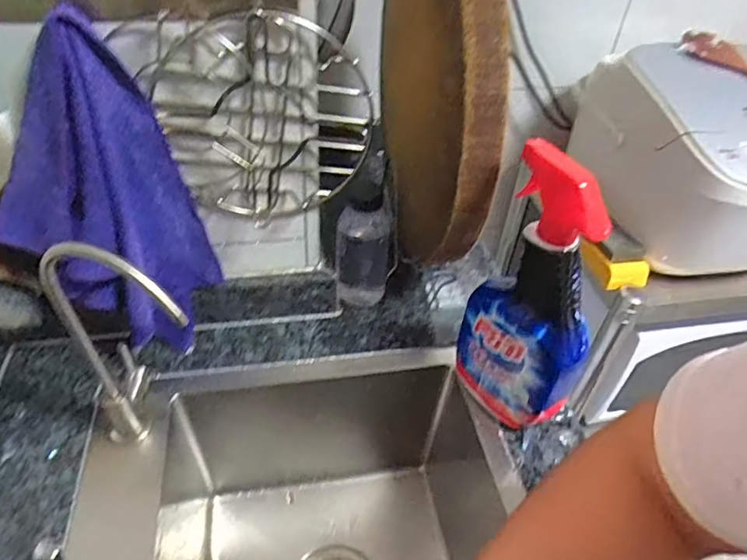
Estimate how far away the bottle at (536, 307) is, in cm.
49.7
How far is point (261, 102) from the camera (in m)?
0.483
